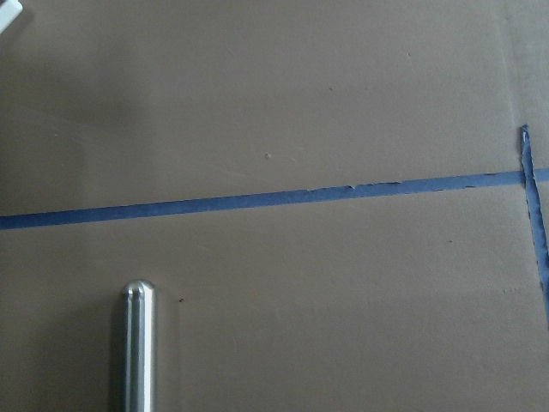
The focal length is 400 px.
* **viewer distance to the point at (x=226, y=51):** 307 mm
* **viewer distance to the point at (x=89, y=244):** 287 mm
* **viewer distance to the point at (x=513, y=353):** 283 mm
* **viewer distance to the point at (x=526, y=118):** 306 mm
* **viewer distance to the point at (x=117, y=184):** 293 mm
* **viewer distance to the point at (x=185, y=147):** 298 mm
